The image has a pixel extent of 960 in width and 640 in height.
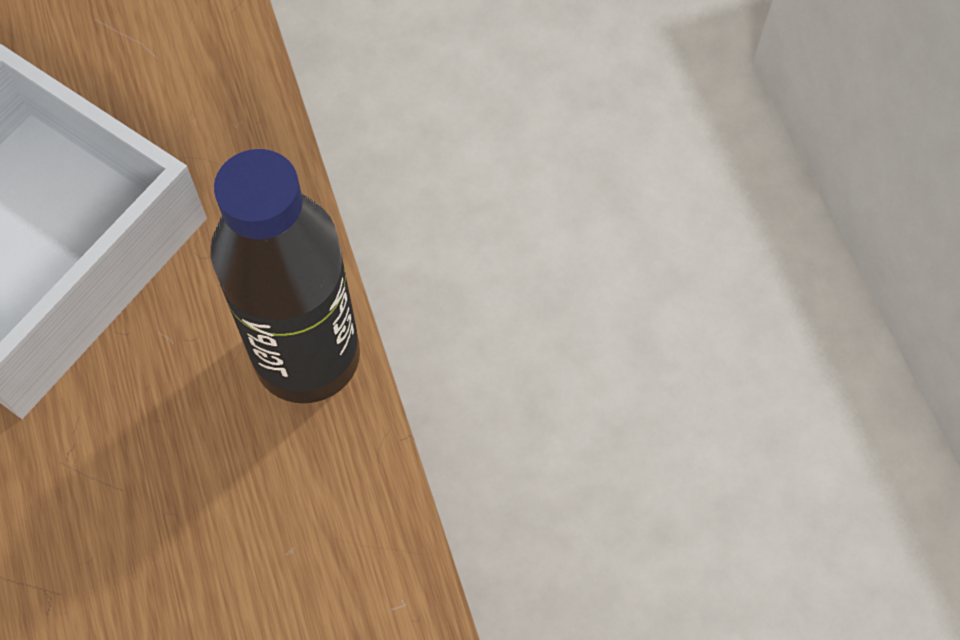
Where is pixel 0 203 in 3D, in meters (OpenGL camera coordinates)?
(-0.233, 0.057, -0.618)

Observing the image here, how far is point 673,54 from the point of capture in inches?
68.29

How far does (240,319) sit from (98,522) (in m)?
0.121

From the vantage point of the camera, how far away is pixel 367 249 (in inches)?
63.19

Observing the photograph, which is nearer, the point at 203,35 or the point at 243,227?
the point at 243,227

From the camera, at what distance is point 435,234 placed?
1615mm

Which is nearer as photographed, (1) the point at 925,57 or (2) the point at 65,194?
(2) the point at 65,194

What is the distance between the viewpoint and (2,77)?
1.991 ft

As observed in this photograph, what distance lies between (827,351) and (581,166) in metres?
0.392

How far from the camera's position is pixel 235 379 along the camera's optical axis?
1.913ft

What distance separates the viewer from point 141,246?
1.904ft

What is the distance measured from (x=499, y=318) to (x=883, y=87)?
0.518m

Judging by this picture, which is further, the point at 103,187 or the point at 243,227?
the point at 103,187

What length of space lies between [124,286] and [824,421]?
43.09 inches

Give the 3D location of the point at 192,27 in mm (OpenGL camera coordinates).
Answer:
(-151, 153, -667)

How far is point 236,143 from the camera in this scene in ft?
2.090

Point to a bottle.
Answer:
(283,278)

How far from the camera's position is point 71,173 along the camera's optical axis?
626mm
